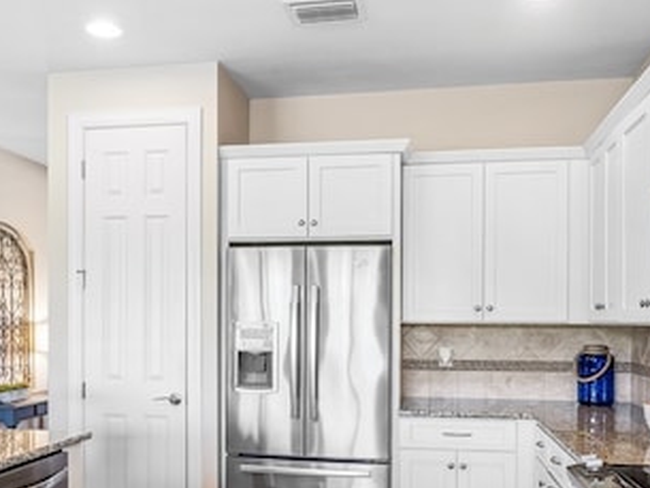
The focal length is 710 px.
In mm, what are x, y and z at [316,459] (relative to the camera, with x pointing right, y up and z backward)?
(-45, -1102, -3543)

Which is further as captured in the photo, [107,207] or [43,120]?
[43,120]

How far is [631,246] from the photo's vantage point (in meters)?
2.99

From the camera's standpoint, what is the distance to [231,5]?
3239 millimetres

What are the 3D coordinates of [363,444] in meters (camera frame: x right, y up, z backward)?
(0.19, -1.02, -3.52)

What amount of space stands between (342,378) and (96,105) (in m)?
2.05

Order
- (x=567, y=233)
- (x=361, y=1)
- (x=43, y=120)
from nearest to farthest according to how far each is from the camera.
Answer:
(x=361, y=1) → (x=567, y=233) → (x=43, y=120)

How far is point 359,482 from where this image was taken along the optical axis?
349 cm

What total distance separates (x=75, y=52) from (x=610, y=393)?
132 inches

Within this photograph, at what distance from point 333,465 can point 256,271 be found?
42.1 inches

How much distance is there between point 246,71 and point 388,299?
1527 millimetres

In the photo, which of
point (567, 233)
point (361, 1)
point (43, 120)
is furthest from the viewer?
point (43, 120)

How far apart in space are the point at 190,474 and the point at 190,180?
5.19 ft

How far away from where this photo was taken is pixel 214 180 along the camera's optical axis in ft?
12.6

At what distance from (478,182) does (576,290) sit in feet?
2.50

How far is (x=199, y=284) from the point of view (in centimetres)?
379

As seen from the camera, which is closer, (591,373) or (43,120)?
(591,373)

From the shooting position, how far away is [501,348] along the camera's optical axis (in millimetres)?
4080

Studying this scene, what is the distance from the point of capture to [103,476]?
3.77 metres

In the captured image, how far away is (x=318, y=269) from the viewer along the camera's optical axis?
3646mm

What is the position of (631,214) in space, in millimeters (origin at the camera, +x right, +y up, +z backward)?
(1255, 113, -2990)

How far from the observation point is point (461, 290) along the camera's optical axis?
383 centimetres

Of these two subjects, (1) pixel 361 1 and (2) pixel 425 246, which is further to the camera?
(2) pixel 425 246
